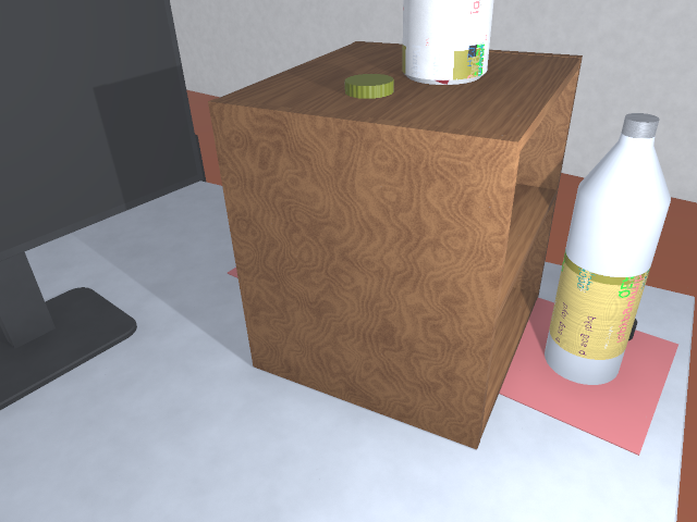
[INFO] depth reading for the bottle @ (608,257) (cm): 56.8
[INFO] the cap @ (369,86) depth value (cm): 51.0
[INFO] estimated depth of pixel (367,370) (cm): 60.5
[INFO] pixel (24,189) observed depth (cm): 67.3
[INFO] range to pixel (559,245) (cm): 264.2
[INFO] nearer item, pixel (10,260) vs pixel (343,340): pixel (343,340)
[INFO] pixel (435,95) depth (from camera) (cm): 51.8
